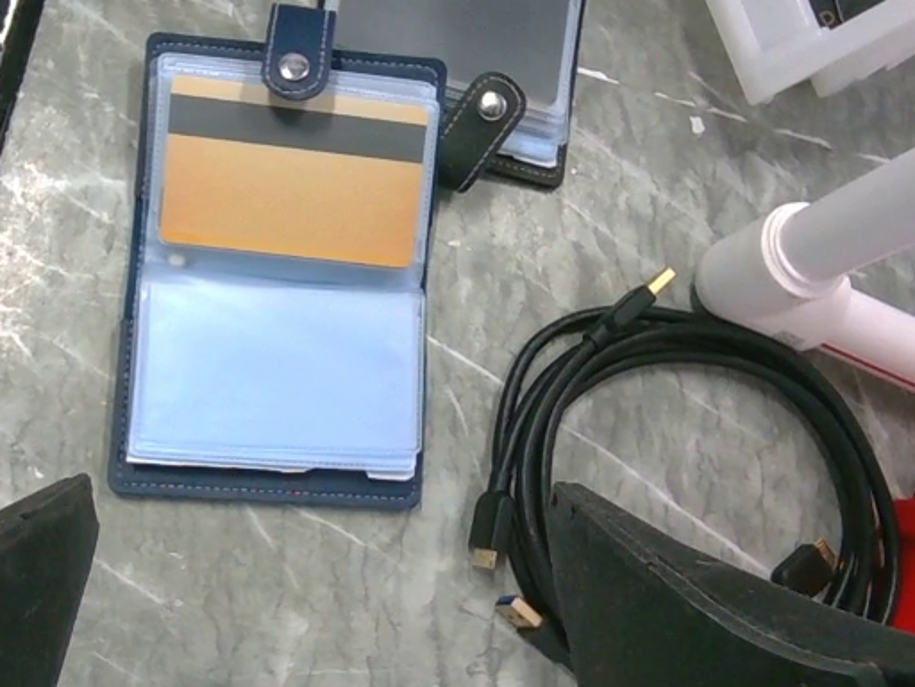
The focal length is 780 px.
Q: If this photo were printed as a transparency, would the gold-orange credit card at [292, 181] appear on the right or left when viewed face-down?
A: right
Q: Would the card holder at [272, 337] mostly fit inside a crop of the image's right half?
A: no
